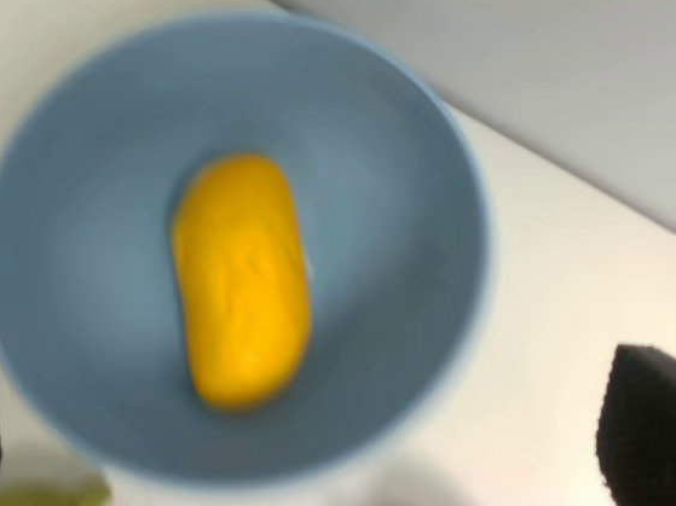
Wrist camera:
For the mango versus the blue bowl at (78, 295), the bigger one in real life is the blue bowl.
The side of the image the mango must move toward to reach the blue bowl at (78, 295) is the left.
